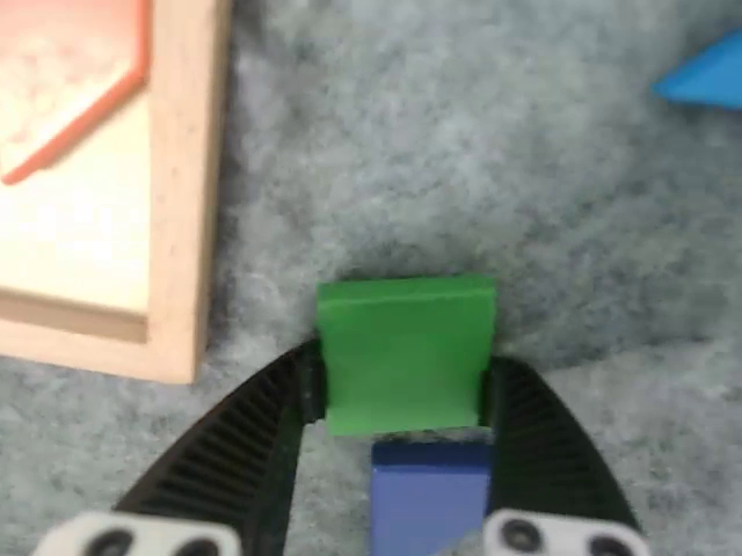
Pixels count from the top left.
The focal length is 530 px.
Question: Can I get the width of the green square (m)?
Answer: 0.034 m

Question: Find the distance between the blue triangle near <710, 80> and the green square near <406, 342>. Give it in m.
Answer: 0.069 m

